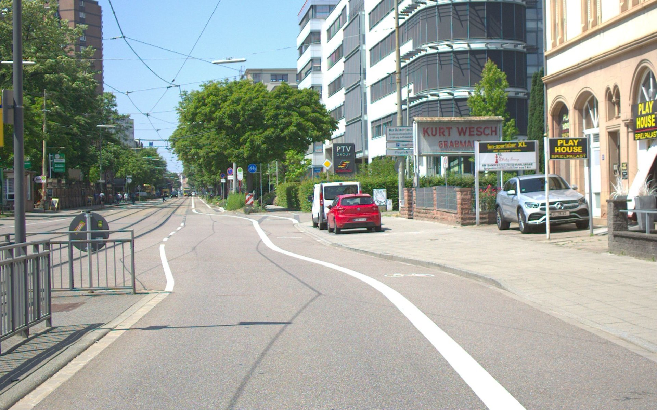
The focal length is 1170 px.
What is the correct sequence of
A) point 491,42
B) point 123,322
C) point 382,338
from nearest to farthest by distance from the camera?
1. point 382,338
2. point 123,322
3. point 491,42

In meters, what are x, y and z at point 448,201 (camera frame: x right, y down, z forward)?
(4.79, 0.02, 45.93)

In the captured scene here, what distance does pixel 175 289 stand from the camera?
18060 mm

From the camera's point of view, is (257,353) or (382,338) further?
(382,338)

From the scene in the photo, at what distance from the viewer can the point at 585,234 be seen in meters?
30.8

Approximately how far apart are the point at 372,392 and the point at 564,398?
141cm

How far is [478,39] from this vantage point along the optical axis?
75761 mm

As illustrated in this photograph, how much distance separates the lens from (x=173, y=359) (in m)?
10.5

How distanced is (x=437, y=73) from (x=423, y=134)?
62.0 feet

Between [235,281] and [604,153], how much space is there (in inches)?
764

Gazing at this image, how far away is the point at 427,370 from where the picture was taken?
32.3ft

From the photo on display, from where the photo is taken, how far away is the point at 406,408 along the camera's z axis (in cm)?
808

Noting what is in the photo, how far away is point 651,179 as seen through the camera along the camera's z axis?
29588 millimetres

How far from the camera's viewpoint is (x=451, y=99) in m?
76.4

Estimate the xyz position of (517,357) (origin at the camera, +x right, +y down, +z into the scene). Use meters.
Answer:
(1.72, 1.40, 10.53)

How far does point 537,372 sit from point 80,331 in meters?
5.15

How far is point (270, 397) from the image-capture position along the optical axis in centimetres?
850

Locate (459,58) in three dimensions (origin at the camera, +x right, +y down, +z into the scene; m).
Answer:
(8.66, -9.22, 76.27)

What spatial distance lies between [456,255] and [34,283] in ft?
50.0

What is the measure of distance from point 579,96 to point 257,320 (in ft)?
85.0

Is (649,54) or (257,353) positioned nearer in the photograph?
(257,353)

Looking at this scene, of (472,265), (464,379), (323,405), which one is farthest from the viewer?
(472,265)

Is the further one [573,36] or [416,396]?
[573,36]
